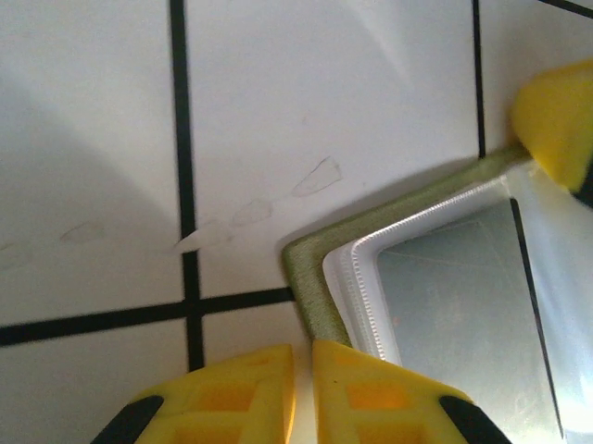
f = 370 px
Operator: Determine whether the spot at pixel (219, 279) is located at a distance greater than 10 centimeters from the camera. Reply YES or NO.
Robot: NO.
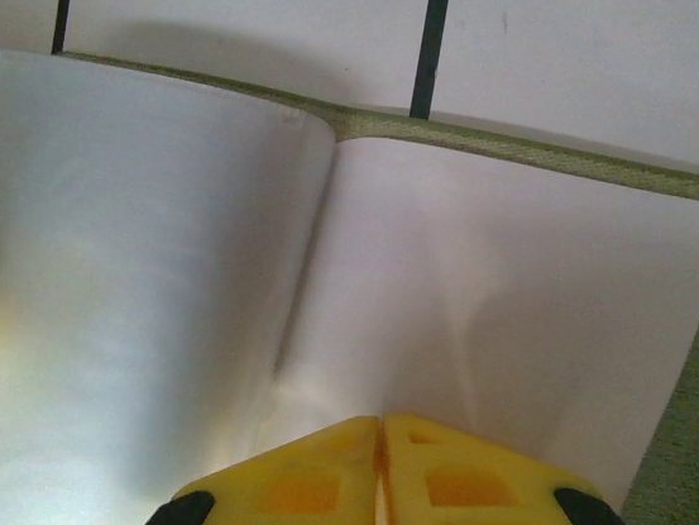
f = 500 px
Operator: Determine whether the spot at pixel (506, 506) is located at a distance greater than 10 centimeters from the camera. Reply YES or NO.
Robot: NO.
